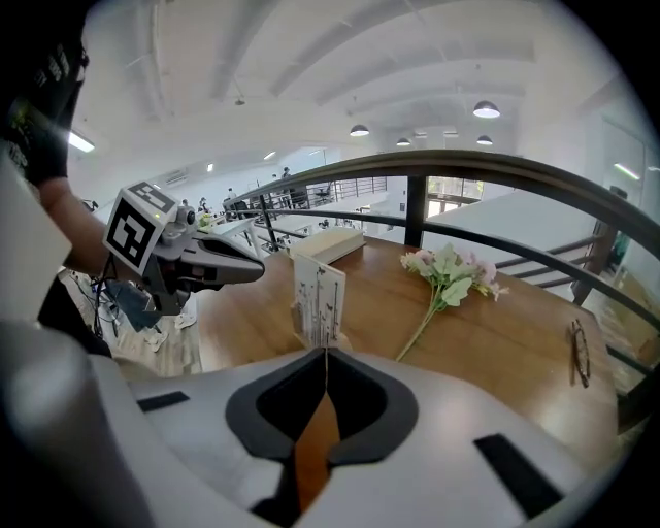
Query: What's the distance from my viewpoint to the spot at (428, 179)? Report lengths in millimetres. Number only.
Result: 391
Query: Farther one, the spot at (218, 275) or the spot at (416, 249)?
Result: spot at (416, 249)
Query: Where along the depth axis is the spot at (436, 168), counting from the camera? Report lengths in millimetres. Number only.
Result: 337
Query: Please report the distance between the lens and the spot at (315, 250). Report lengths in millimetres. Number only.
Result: 416
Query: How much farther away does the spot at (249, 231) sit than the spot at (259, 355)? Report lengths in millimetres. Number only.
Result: 1188
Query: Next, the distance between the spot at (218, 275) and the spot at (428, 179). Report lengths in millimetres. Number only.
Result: 562
